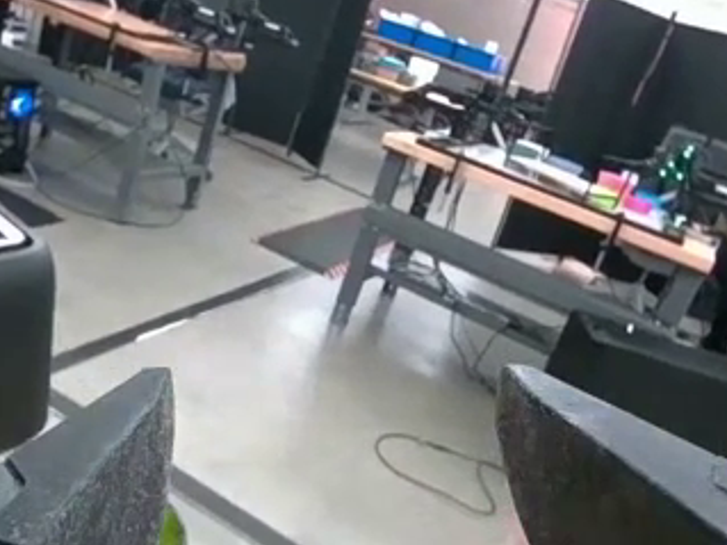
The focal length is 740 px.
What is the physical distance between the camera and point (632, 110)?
166.29 inches

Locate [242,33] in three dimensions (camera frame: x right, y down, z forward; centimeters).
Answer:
(-60.2, -117.7, 362.0)

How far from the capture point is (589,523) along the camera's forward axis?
86 millimetres

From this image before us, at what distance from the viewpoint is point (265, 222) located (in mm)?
4012

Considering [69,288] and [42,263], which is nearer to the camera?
[42,263]

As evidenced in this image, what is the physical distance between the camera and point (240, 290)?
10.193 feet

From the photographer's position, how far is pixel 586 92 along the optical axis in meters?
4.227

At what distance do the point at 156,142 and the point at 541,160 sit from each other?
186.3 cm

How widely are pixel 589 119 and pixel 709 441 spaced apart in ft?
7.614

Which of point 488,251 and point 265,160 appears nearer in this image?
point 488,251

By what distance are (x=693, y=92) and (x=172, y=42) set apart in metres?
2.682

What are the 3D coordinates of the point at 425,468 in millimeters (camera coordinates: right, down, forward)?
(184, 612, 2351)

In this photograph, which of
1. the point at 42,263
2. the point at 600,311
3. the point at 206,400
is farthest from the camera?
the point at 600,311

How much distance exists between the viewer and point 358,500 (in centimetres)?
209.0

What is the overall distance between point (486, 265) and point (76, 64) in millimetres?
2326

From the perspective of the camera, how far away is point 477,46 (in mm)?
4856

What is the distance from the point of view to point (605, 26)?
414.0 cm

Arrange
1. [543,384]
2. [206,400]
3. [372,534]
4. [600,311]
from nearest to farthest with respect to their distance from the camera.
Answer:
[543,384] < [372,534] < [206,400] < [600,311]

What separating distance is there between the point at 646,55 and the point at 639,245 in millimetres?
1919

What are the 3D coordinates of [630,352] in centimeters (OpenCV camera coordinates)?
(78.1, 23.7, 229.7)

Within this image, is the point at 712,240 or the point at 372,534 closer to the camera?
the point at 372,534

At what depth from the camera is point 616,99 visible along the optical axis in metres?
4.223

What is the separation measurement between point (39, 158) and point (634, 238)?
284.0 cm
